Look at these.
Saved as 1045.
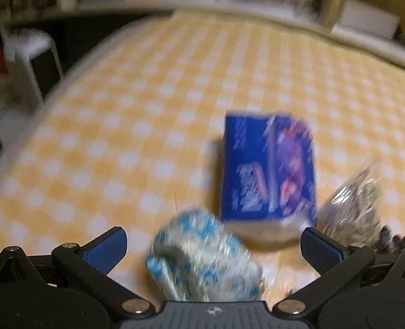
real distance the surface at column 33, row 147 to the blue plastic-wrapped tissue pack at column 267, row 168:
265 millimetres
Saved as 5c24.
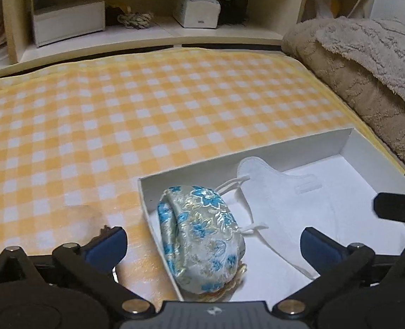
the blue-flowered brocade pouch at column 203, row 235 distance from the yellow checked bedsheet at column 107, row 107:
268 millimetres
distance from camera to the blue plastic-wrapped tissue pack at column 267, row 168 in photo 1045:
214 millimetres
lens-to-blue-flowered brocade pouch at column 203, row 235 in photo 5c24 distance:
197 millimetres
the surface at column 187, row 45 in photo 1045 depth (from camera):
430 millimetres
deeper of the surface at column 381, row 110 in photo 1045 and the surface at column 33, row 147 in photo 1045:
The surface at column 381, row 110 in photo 1045
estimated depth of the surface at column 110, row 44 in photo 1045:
441 millimetres
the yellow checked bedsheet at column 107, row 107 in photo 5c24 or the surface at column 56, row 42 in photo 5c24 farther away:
The surface at column 56, row 42 in photo 5c24
